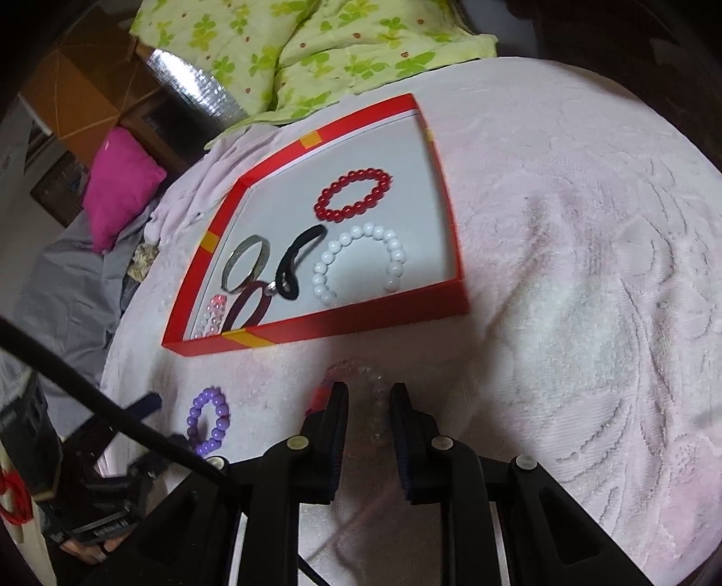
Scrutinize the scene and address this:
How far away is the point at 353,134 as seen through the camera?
0.276 metres

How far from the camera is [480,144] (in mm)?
192

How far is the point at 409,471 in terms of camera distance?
2.69 inches

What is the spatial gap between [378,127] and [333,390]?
29.3cm

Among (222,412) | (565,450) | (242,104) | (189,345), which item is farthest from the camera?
(242,104)

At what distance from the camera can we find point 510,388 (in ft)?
0.350

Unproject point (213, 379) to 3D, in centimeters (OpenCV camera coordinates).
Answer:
(-12.7, 5.1, 20.1)

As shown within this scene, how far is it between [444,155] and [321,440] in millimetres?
231

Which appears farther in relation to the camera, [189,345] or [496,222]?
[189,345]

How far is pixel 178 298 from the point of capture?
0.242 meters

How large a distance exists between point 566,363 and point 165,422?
33.4 centimetres

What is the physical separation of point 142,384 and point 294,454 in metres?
0.354

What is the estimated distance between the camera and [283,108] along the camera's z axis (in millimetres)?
553

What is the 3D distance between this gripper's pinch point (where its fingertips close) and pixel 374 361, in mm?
20

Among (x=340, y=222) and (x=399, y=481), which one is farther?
(x=340, y=222)

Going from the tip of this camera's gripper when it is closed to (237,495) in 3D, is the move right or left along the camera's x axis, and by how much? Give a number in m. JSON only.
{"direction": "left", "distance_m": 0.037}

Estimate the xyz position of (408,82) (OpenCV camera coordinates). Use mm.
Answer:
(77, -425, 362)

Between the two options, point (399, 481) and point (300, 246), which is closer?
point (399, 481)

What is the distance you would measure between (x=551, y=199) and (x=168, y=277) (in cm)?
51.9

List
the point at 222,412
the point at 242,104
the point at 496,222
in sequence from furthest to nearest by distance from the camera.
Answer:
the point at 242,104, the point at 222,412, the point at 496,222

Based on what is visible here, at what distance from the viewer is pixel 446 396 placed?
4.64 inches

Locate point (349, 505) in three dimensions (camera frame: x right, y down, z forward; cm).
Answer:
(-0.8, 9.2, 11.3)

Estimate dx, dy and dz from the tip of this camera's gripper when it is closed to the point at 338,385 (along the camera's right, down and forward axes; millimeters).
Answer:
(-13, -7, -11)

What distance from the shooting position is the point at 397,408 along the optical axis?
0.314 feet

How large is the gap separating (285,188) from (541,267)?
0.274 m

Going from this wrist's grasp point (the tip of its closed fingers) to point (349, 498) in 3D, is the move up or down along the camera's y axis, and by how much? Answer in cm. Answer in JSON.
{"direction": "down", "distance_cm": 5.2}

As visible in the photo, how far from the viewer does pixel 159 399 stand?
0.193m
